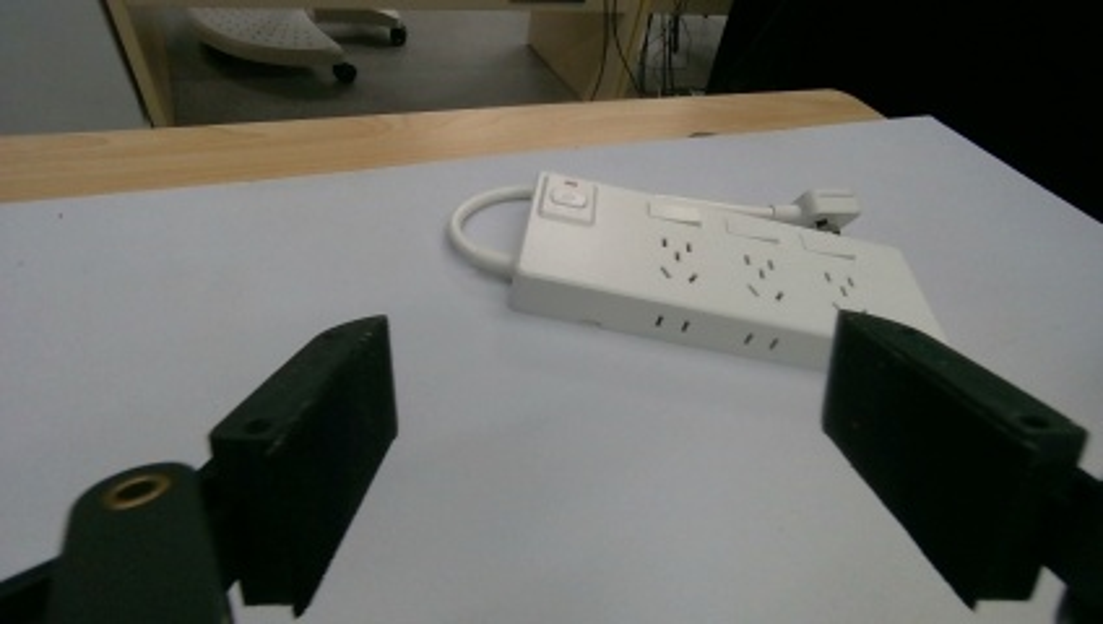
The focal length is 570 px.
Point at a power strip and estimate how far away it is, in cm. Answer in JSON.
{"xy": [675, 269], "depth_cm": 27.3}
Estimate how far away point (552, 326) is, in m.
0.267
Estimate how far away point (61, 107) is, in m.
1.118
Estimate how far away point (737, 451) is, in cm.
23.6
